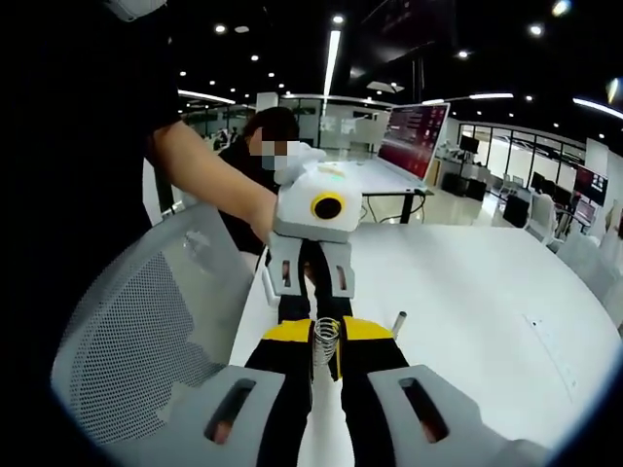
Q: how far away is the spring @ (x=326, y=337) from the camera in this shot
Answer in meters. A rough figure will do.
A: Roughly 0.11 m
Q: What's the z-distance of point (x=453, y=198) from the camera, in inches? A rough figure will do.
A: Roughly 155 in
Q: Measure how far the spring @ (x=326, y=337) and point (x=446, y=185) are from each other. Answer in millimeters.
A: Roughly 5260 mm
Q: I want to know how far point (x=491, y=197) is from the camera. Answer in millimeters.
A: Roughly 4084 mm
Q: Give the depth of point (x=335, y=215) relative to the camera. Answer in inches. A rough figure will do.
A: Roughly 7 in
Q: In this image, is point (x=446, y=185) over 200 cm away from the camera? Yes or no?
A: Yes
